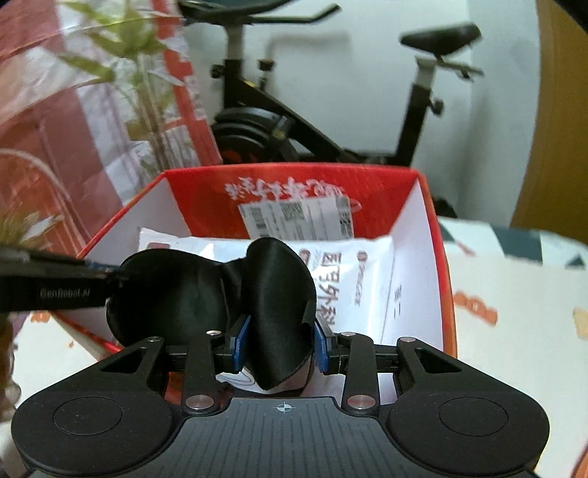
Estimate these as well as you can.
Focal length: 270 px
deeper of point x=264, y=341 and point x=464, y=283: point x=464, y=283
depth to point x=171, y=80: 58.3 cm
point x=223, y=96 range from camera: 79.4 cm
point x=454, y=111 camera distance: 79.2 cm
